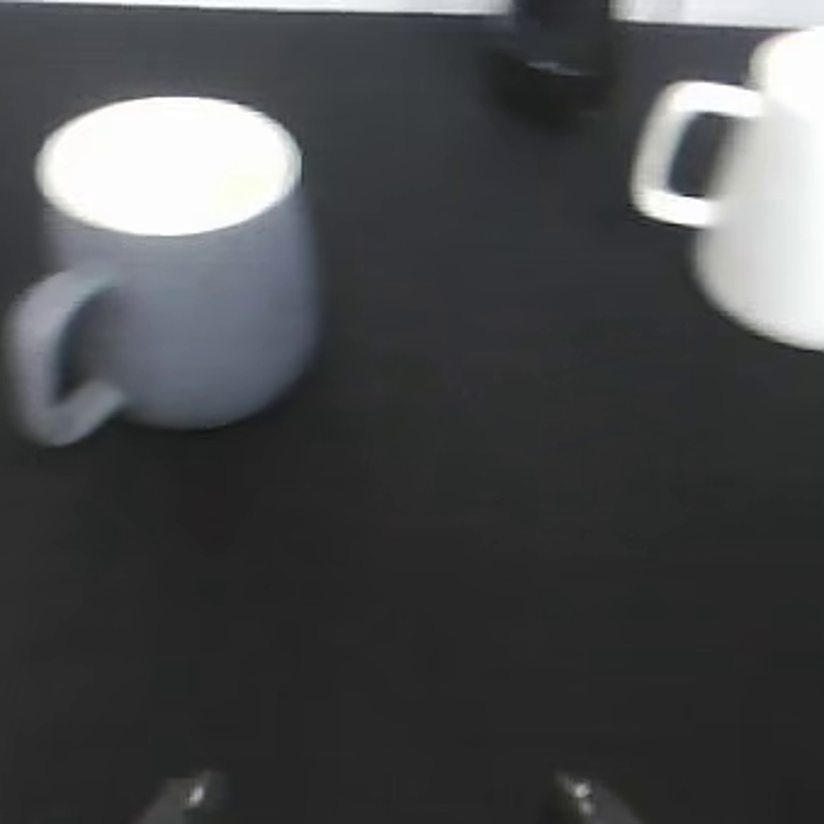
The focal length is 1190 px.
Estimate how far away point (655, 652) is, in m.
0.352
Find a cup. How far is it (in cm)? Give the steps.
Location: (178, 292)
Edge pixels: (136, 99), (172, 426)
Size in pixels = √((172 − 136)² + (426 − 99)²) = 329 px
Real size ≈ 10.7 cm
Distance from the camera = focal length × real size ÷ size in pixels = 1190 × 10.7 ÷ 329 = 38.7 cm
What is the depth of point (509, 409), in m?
0.422
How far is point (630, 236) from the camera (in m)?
0.499
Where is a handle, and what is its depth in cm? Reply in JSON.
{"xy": [681, 103], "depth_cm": 44.4}
